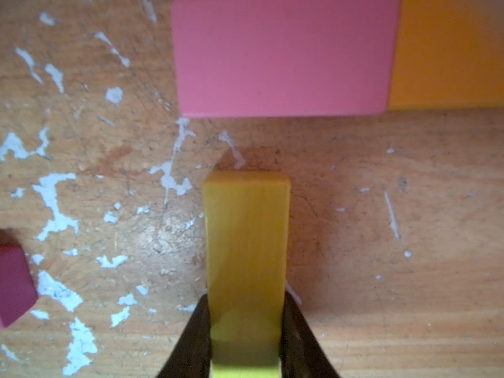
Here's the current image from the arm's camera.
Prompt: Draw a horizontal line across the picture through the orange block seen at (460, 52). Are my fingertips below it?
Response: Yes.

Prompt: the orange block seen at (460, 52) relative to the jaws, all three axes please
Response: Move the gripper 2.3 inches to the right, 3.6 inches up and 0.2 inches forward.

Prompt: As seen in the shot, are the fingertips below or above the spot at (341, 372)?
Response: The fingertips appear above the spot at (341, 372) in the shot.

